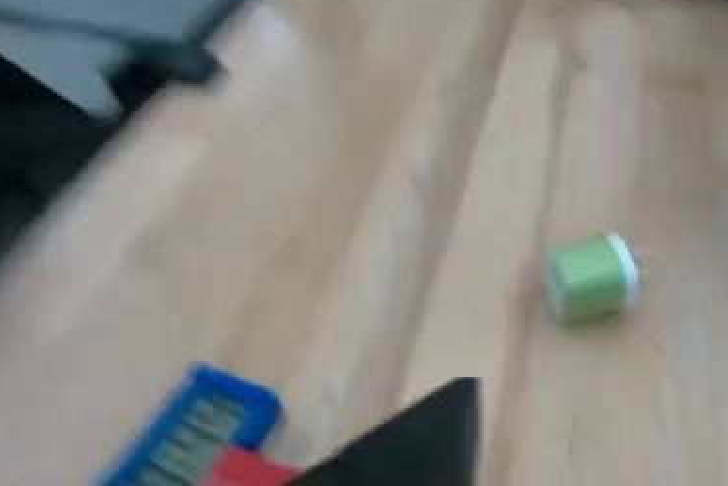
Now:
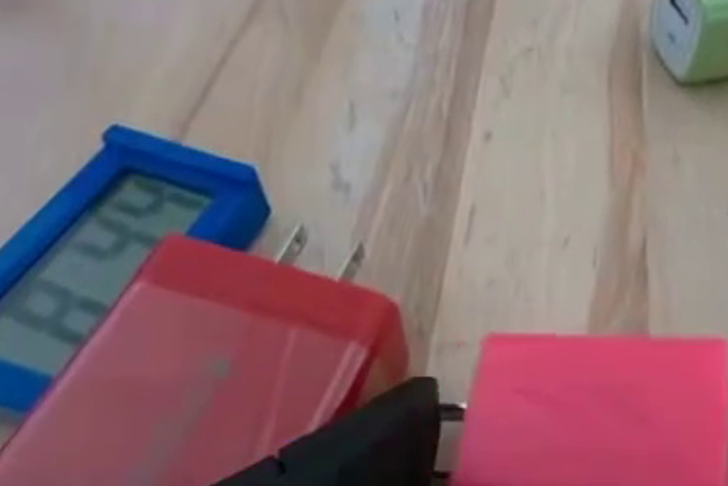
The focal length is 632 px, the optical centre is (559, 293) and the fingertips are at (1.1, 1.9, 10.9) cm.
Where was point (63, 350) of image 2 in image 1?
out of view
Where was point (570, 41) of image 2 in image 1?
[491, 288]
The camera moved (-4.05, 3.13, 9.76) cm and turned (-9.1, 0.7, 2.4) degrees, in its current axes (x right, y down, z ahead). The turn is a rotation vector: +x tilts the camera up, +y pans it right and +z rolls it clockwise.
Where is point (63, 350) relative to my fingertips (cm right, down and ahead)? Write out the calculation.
In image 1: out of view, so can't triangulate
Estimated depth ≈ 10.9 cm
Right of the camera = (x - centre x) × depth / focal length = (63 - 559) × 10.9 / 632 = -8.6 cm
Down from the camera = (y - centre y) × depth / focal length = (350 - 293) × 10.9 / 632 = 1.0 cm
Offset = (right, down, depth) - fingertips = (-8.6, 1.0, 10.9) - (1.1, 1.9, 10.9) = (-9.7, -0.9, 0.0) cm
Between the fingers? no
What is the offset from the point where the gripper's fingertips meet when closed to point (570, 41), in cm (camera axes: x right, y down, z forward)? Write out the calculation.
In image 1: (491, 288)
Lens distortion: small
Corrected for the turn = (491, 288) rotated by (9.1, -0.7, -2.4) degrees = (480, 190)
Parallax in y = 190 - 41 = 149 px
Pixels from centre = 190 - 293 = -103 px
Depth = (focal length × move down - pixels from centre × move ahead) / parallax = (632 × 3.13 - (-103) × 9.76) / 149 = (1978.16 - (-1005.28)) / 149 = 2983.44 / 149 = 20.0 cm
Right of the camera = (x - centre x) × depth / focal length = (570 - 559) × 20.0 / 632 = 0.3 cm
Down from the camera = (y - centre y) × depth / focal length = (41 - 293) × 20.0 / 632 = -8.0 cm
Offset = (right, down, depth) - fingertips = (0.3, -8.0, 20.0) - (1.1, 1.9, 10.9) = (-0.8, -9.9, 9.1) cm
Between the fingers? no
